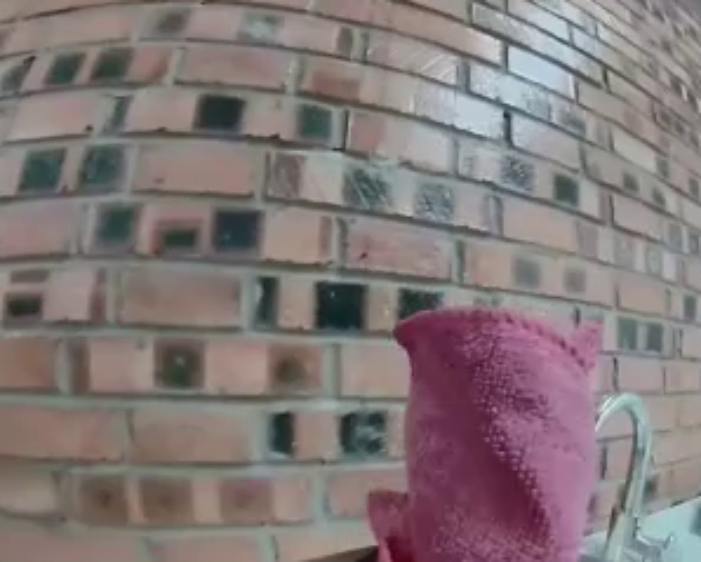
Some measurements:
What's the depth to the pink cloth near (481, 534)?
5.0 cm
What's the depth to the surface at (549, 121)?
43.1 cm
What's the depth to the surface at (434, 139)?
39.0 cm
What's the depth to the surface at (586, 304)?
39.0 cm
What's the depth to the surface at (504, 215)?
38.9 cm
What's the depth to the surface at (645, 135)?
47.7 cm
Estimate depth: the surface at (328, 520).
29.7 cm
